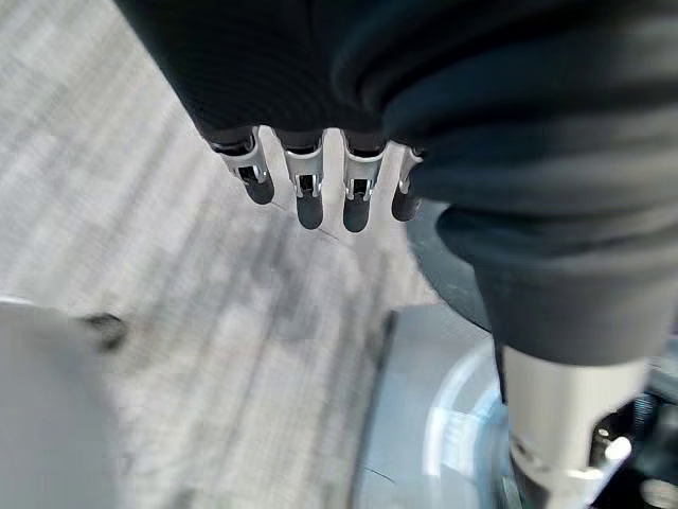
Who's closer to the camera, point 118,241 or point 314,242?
point 118,241
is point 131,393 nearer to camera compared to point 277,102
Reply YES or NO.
NO
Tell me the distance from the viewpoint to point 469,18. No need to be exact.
5 cm
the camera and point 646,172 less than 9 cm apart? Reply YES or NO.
YES
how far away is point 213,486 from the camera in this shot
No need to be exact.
53 cm
